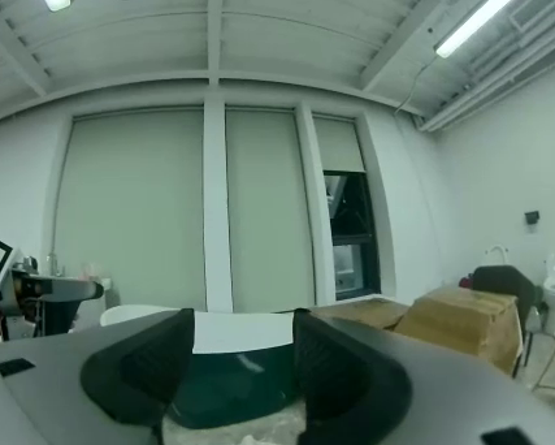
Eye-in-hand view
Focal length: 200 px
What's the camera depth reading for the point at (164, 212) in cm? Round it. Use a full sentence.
From where the picture was taken, the point at (164, 212) is about 157 centimeters away.
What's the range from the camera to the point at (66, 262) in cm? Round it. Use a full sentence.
The point at (66, 262) appears at a camera distance of 121 centimeters.
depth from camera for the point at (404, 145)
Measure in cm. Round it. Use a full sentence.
The point at (404, 145) sits 230 centimeters from the camera.
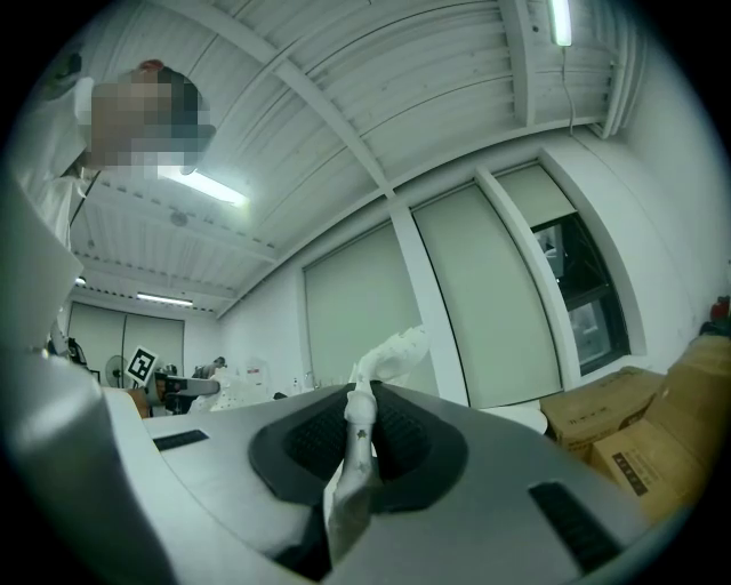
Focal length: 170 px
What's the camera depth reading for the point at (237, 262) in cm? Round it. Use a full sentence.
From where the picture was taken, the point at (237, 262) is about 238 centimeters away.
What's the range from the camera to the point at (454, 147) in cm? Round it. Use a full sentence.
The point at (454, 147) appears at a camera distance of 136 centimeters.
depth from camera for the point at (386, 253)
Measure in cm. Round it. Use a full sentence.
The point at (386, 253) sits 191 centimeters from the camera.
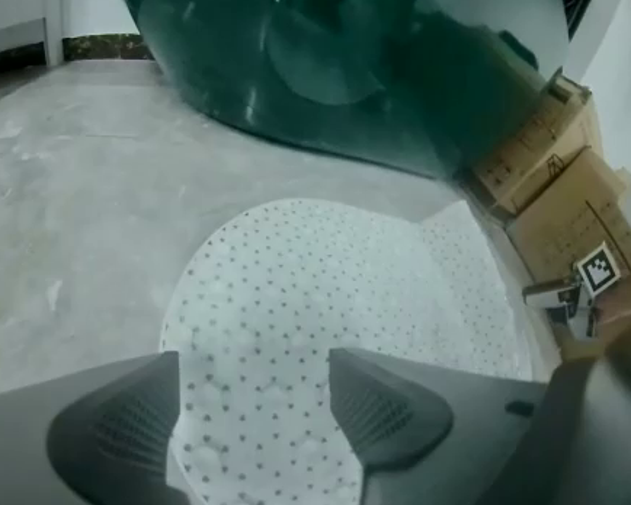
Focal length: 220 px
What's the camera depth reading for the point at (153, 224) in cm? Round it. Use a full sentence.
From where the picture was taken, the point at (153, 224) is about 19 centimeters away.
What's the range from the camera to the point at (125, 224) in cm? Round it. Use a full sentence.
The point at (125, 224) appears at a camera distance of 17 centimeters.
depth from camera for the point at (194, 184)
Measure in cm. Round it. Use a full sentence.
The point at (194, 184) sits 24 centimeters from the camera.
